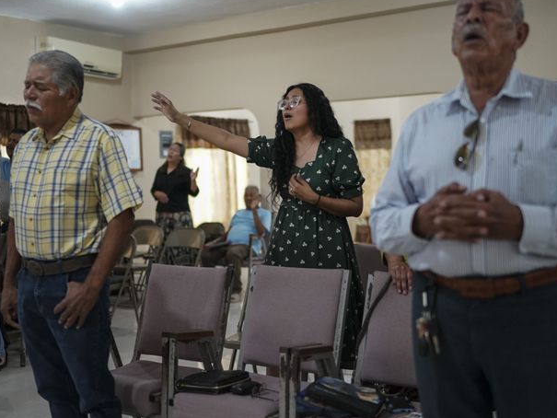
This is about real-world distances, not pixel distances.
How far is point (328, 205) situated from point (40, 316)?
118 centimetres

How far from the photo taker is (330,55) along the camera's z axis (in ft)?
25.5

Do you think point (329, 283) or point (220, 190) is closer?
point (329, 283)

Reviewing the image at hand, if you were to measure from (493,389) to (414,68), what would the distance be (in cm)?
605

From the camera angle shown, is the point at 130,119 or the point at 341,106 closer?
the point at 130,119

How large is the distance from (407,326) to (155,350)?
1072 millimetres

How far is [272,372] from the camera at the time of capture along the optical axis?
3.29 m

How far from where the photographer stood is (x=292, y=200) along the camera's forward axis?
3159 millimetres

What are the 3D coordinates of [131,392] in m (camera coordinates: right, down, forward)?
(-0.53, 0.66, 2.70)

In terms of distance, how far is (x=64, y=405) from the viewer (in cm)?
265

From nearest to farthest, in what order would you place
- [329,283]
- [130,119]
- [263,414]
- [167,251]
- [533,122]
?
[533,122]
[263,414]
[329,283]
[167,251]
[130,119]

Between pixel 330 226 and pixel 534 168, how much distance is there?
1641 millimetres

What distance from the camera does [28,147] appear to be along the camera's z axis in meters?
2.62

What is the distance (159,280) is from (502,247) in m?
1.94

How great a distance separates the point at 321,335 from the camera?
2.74m

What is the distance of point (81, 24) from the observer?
8.45 m

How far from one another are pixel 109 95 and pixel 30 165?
6663 millimetres

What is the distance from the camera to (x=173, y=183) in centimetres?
763

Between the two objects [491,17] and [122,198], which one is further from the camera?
[122,198]

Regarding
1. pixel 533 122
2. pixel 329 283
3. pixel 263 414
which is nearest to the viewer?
pixel 533 122

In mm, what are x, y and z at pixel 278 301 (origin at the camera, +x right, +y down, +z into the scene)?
(0, 353, 2882)

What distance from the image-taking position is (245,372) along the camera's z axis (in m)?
2.74

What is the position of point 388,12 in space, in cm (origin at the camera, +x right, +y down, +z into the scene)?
(106, -189, 734)
